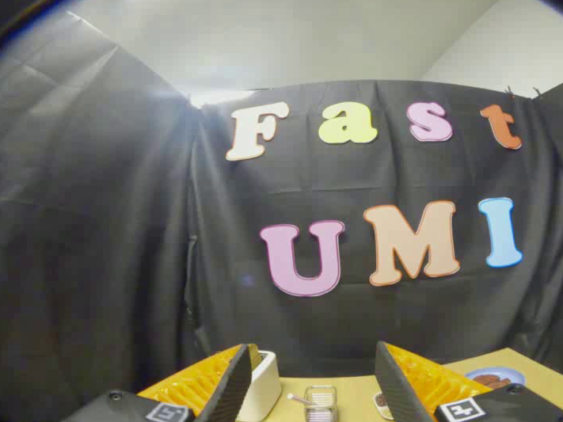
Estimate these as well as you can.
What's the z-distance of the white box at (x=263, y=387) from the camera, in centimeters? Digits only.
42.8
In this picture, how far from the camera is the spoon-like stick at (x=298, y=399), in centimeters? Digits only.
38.9
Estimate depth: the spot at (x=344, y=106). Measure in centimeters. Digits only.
100.5
